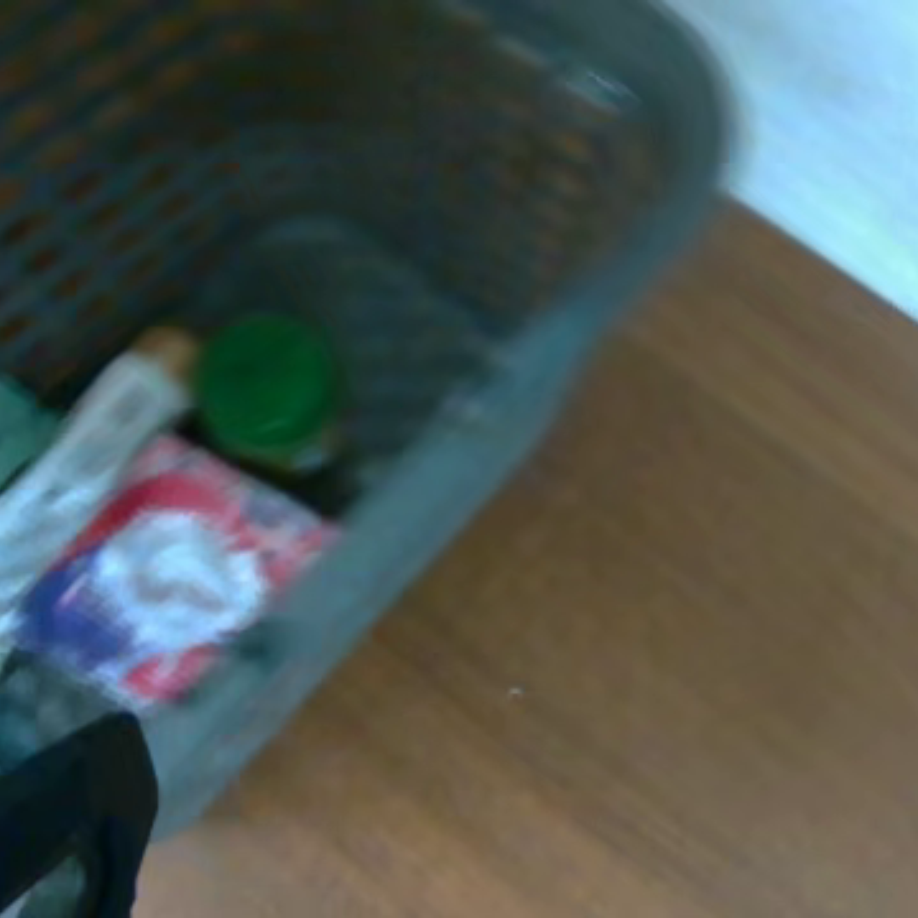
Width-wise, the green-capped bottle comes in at 7.1cm.
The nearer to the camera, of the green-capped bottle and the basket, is the basket.
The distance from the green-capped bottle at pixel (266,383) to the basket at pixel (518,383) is 22.2cm.
